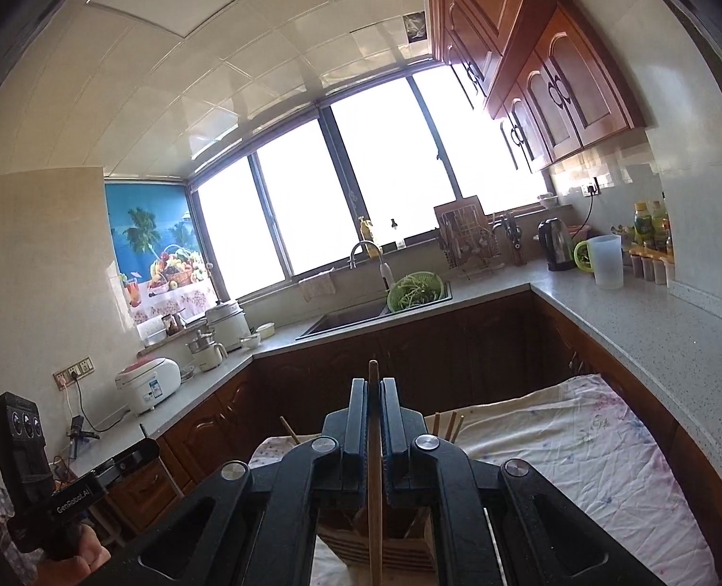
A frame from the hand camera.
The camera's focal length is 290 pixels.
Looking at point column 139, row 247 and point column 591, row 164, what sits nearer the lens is point column 591, row 164.
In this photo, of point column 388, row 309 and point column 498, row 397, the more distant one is point column 388, row 309.
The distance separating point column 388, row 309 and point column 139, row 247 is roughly six feet.
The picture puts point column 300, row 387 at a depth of five feet.
